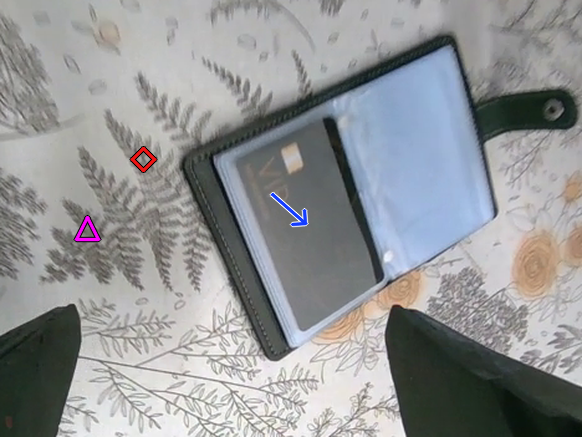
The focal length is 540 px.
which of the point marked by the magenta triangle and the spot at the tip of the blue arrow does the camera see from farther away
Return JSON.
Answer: {"estimate": "spot at the tip of the blue arrow"}
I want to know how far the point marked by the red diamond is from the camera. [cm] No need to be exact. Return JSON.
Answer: {"estimate_cm": 22}
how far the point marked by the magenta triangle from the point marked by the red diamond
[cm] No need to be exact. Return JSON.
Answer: {"estimate_cm": 4}
